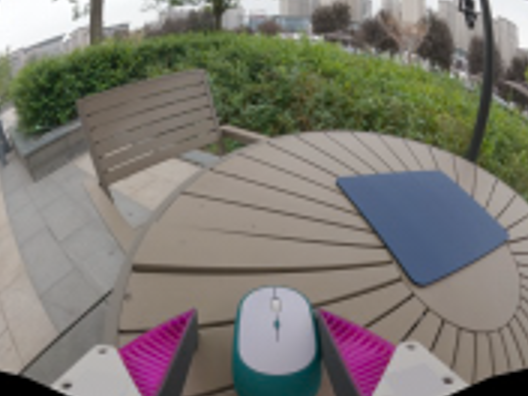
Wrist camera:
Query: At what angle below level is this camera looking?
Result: 34°
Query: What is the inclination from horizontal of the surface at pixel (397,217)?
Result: 1°
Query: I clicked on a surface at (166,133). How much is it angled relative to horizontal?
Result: 70°
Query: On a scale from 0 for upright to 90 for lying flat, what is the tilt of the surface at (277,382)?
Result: 24°
